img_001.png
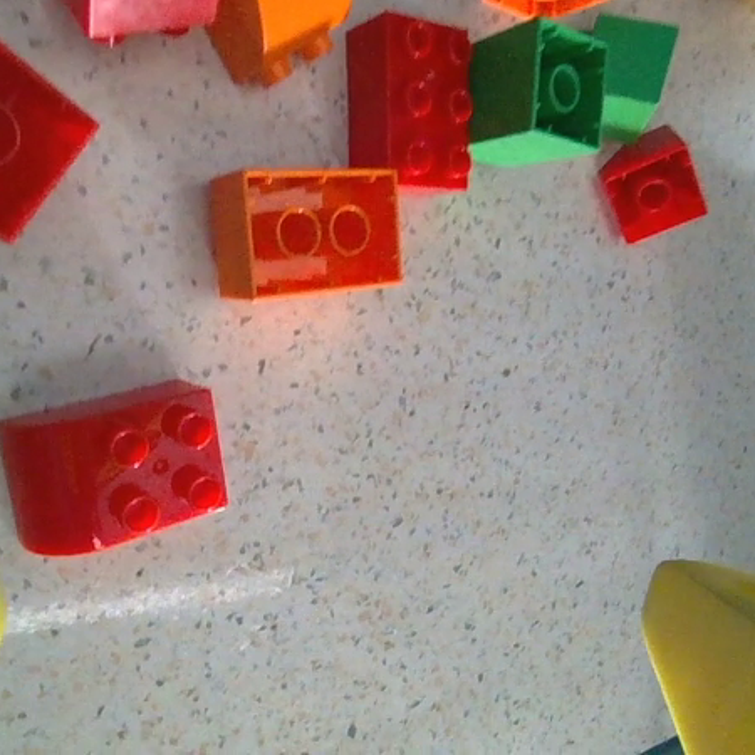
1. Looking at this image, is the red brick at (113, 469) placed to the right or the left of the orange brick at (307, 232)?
left
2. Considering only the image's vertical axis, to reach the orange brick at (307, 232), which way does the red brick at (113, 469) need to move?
up
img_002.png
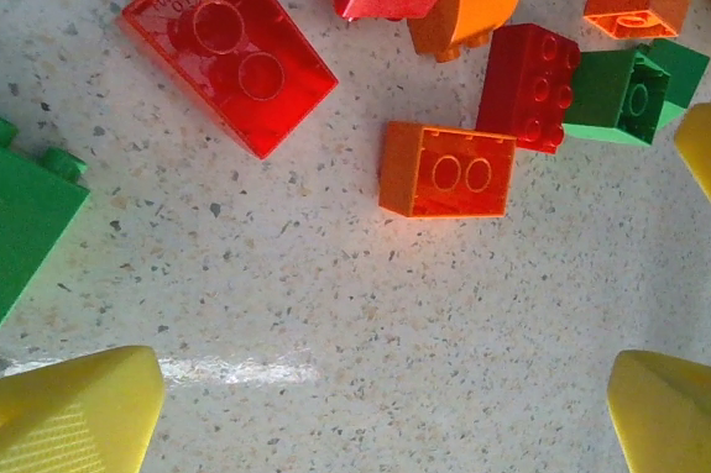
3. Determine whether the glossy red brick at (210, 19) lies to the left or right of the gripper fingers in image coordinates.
left
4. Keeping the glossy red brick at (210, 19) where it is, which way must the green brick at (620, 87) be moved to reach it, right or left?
left
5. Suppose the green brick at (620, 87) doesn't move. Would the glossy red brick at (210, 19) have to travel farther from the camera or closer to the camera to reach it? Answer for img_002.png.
farther
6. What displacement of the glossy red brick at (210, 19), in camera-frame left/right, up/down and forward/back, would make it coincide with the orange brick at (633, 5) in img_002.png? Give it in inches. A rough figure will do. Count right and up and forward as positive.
[6, 2, 4]
